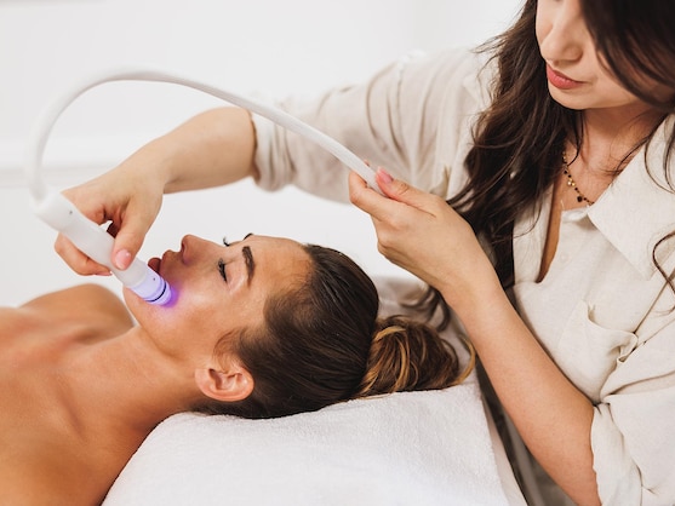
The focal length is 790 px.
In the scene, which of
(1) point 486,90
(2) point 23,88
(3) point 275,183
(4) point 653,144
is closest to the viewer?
(4) point 653,144

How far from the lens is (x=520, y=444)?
4.59 ft

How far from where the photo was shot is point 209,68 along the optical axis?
2202mm

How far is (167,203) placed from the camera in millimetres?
2024

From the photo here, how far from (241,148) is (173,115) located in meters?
0.83

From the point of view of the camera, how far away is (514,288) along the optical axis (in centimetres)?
125

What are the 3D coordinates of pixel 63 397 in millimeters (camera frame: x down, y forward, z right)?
(238, 1290, -450)

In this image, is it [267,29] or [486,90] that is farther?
[267,29]

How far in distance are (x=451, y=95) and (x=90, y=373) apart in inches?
30.2

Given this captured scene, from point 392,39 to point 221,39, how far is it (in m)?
0.49

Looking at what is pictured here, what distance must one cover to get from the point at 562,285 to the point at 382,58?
4.16 ft

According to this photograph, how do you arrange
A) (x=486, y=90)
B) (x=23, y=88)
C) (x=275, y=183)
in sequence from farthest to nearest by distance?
(x=23, y=88)
(x=275, y=183)
(x=486, y=90)

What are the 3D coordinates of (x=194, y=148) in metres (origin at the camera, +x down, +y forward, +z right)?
(-0.18, 1.32, -0.24)

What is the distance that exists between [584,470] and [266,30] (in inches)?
61.2

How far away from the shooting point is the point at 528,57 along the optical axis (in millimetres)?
1153

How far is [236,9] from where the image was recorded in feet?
7.27

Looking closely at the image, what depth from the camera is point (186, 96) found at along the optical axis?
7.17 ft

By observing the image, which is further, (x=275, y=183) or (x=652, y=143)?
(x=275, y=183)

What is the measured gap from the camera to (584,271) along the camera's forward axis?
115 cm

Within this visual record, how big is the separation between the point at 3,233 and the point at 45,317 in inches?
24.1

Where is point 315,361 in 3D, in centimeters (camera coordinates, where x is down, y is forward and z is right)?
(17, 123, -3)

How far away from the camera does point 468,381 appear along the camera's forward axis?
51.6 inches

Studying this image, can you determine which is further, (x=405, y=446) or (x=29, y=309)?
(x=29, y=309)
